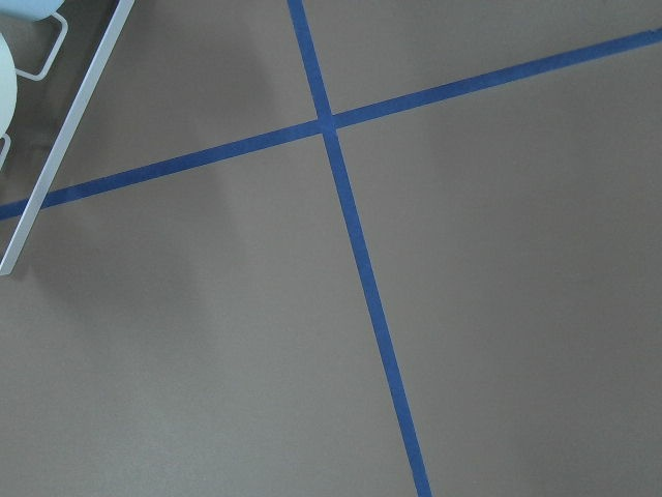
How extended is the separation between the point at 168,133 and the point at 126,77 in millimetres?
47

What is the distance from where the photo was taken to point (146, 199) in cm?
33.5

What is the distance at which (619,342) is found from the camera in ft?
1.122

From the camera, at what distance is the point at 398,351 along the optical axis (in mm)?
342

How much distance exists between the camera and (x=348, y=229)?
337 millimetres

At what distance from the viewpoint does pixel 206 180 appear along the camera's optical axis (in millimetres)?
335

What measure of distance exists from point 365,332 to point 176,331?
5.27 inches

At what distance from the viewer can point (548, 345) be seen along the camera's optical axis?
34.2cm

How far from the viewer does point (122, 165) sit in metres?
0.334

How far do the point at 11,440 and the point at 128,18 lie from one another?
1.016 ft

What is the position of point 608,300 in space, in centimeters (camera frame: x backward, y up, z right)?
(-34.0, -3.5, 19.6)

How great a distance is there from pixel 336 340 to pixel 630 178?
235 mm

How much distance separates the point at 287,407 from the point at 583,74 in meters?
0.312

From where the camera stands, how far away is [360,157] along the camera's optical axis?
33.5 cm

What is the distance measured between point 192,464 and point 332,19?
32.8cm

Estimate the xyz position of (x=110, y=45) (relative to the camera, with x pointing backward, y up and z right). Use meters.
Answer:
(-0.328, 0.141, -0.151)

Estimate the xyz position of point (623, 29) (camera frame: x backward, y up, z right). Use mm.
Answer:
(-331, 154, 202)

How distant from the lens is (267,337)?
1.118 feet
